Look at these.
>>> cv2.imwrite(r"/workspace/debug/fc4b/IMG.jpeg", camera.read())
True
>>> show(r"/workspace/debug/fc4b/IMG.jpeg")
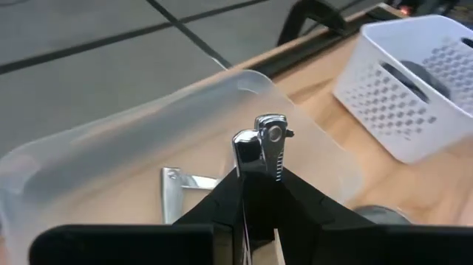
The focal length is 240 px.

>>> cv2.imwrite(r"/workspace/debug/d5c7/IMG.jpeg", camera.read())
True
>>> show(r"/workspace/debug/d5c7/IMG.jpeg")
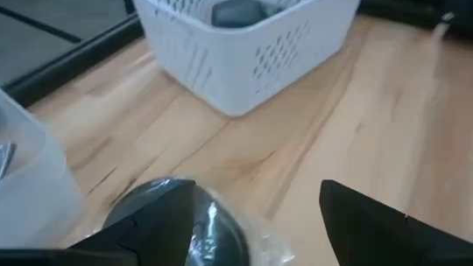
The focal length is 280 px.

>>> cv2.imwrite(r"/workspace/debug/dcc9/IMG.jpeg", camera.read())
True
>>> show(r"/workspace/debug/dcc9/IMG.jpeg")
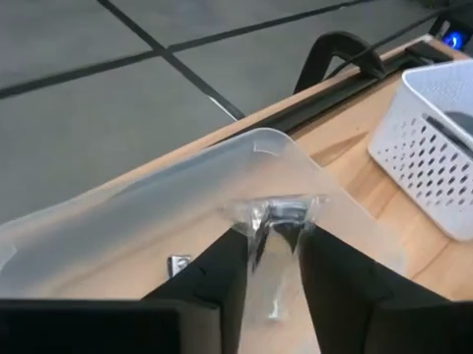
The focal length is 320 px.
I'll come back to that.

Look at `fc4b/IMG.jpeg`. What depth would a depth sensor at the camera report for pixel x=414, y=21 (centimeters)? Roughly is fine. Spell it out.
twenty-nine centimetres
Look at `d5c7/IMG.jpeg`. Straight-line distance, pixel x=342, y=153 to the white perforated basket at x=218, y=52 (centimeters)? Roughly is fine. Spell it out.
twelve centimetres
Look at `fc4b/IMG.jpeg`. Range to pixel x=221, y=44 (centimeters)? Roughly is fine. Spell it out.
one hundred seventy-eight centimetres
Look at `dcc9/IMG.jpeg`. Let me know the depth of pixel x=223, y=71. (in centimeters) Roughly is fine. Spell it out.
one hundred ninety centimetres
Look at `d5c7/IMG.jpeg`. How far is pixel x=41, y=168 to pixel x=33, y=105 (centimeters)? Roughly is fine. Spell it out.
thirteen centimetres
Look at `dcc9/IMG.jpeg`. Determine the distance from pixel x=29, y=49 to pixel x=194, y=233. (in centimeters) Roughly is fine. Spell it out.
one hundred ninety-four centimetres
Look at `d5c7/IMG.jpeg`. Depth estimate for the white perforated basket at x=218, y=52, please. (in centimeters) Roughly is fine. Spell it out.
twenty centimetres
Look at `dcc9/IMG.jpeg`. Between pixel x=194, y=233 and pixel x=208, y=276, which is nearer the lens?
pixel x=208, y=276
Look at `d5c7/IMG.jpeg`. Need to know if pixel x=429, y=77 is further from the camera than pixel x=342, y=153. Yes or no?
yes
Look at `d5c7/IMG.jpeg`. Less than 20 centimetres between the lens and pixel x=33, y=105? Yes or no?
no
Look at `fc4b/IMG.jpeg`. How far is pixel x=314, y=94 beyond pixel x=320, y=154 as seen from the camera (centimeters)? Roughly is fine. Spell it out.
six centimetres
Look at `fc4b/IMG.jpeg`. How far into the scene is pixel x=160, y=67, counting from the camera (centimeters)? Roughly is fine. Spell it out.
one hundred fifty-two centimetres
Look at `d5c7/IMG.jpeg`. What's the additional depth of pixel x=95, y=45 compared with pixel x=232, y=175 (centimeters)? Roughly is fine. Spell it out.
eleven centimetres
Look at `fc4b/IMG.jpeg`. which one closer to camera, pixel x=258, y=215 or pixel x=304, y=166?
pixel x=258, y=215
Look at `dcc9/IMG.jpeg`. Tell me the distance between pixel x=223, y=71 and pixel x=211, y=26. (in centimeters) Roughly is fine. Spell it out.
fifty-six centimetres
